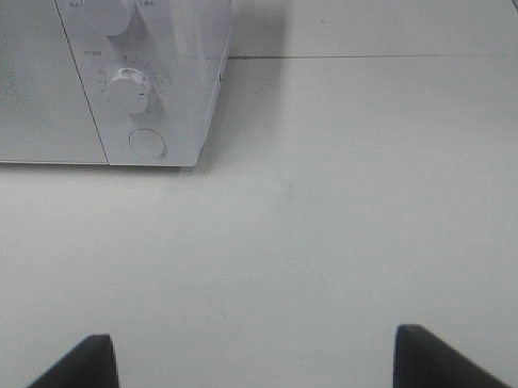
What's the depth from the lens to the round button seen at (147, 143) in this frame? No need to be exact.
52 cm

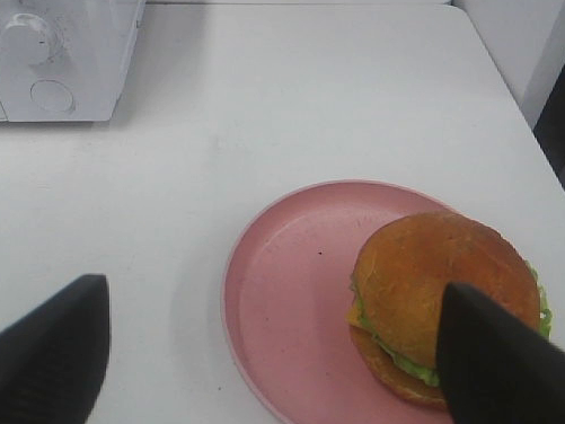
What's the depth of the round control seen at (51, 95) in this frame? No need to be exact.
50 cm

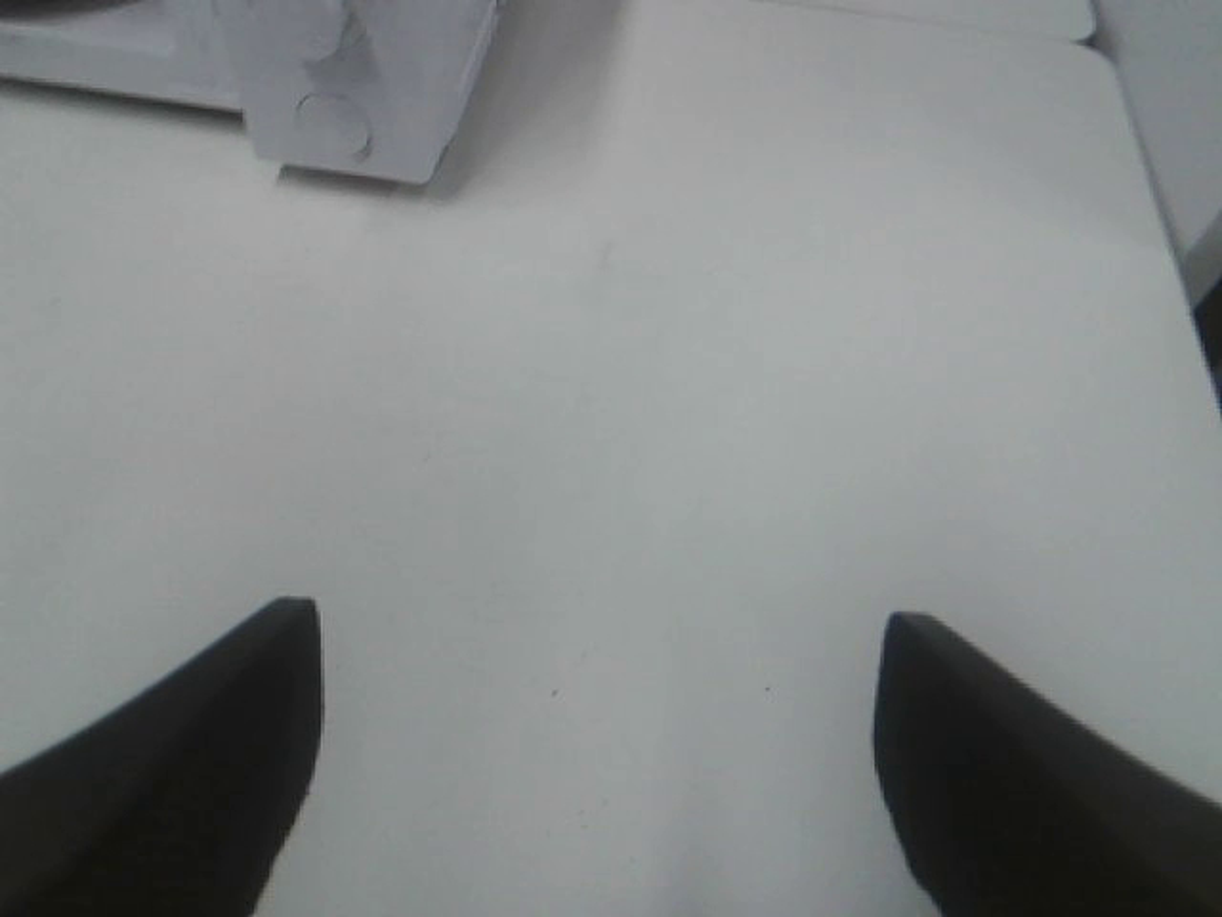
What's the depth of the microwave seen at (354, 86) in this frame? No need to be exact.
45 cm

